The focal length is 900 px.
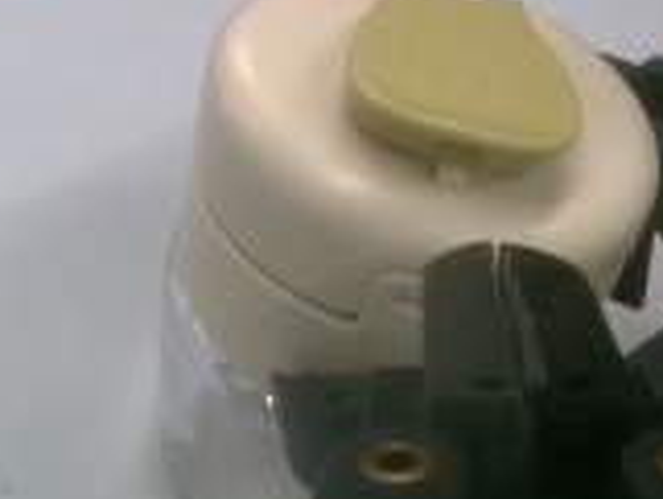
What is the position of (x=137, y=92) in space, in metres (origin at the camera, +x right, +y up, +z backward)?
(-0.065, 0.054, -0.314)

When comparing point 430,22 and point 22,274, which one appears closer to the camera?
point 430,22

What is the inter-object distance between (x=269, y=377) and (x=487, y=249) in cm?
4.8

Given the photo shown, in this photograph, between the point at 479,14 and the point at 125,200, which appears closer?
the point at 479,14

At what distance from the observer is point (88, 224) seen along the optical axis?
0.873ft

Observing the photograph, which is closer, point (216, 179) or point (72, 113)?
point (216, 179)

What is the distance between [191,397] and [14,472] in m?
0.06

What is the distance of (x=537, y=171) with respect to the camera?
0.13 meters

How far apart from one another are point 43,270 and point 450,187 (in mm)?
159

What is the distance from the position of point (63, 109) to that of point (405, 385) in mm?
239

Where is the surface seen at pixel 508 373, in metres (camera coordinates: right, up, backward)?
(0.016, -0.011, -0.080)

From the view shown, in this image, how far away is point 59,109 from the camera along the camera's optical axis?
11.80 inches

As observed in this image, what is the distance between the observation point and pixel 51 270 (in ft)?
0.83

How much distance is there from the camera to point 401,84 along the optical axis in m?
0.12

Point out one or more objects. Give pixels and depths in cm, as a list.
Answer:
- cream domed lid (360,183): 12.5 cm

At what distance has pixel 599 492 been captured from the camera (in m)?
0.08

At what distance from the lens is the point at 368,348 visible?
12.5 cm

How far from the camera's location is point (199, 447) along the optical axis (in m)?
0.18
